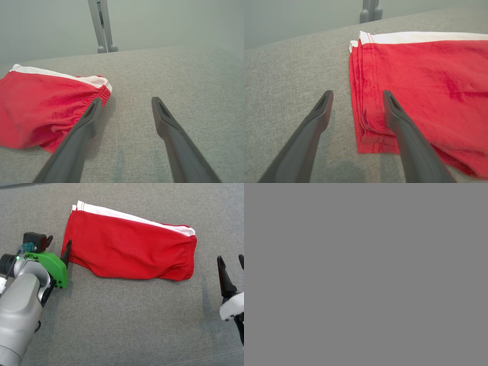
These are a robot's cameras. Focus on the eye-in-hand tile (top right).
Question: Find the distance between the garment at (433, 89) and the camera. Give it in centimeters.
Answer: It's about 13.2 cm away.

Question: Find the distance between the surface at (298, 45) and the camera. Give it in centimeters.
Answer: It's about 19.2 cm away.

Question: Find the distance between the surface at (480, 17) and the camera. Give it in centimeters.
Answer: It's about 29.1 cm away.

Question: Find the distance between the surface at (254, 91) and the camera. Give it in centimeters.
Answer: It's about 13.2 cm away.

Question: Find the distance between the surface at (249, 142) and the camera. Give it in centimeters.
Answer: It's about 10.3 cm away.

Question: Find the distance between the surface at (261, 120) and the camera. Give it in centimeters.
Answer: It's about 11.5 cm away.

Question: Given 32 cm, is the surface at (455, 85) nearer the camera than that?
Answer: Yes.

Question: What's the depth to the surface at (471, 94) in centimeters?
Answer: Roughly 12.6 cm from the viewpoint.

